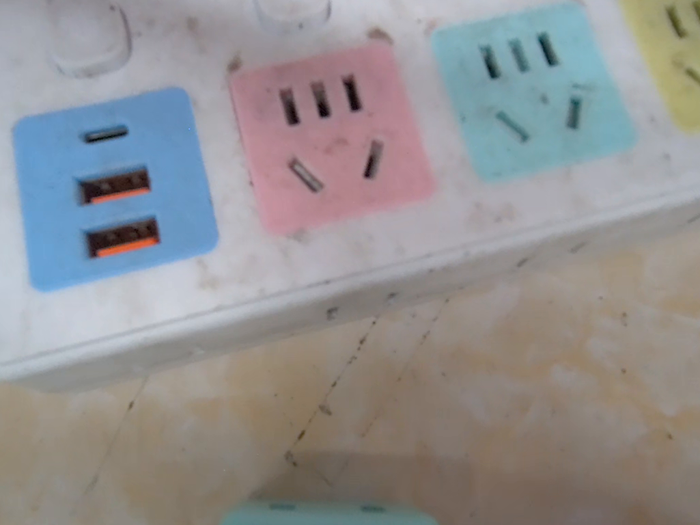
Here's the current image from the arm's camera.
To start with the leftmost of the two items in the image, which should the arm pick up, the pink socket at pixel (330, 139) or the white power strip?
The white power strip

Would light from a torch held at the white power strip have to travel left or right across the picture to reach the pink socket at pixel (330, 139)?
Right

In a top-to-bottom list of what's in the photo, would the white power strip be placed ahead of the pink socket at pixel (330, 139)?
No

